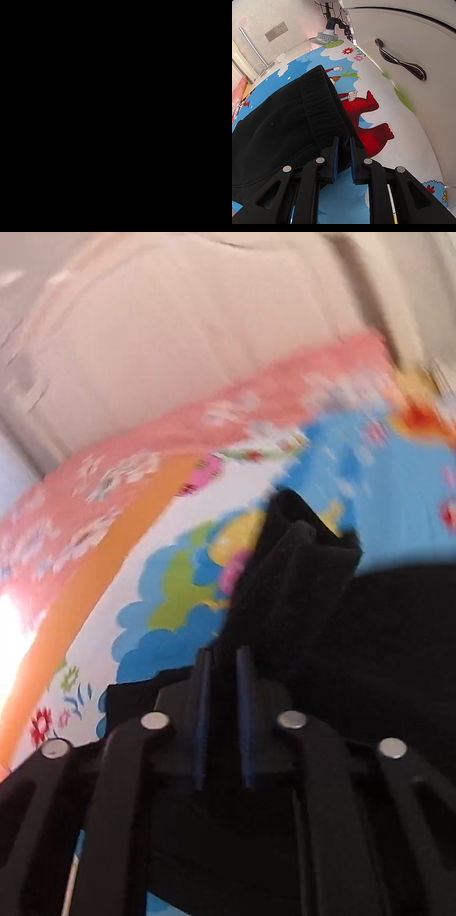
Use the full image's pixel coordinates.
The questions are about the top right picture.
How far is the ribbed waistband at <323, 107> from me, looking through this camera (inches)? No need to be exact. 6 inches.
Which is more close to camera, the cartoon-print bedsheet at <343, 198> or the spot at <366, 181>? The spot at <366, 181>.
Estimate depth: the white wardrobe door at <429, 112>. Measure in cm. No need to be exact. 10 centimeters.
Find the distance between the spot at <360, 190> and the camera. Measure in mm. 109 millimeters.
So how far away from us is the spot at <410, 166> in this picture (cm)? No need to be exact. 11 centimeters.
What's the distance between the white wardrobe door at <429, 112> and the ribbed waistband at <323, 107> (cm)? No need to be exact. 15 centimeters.
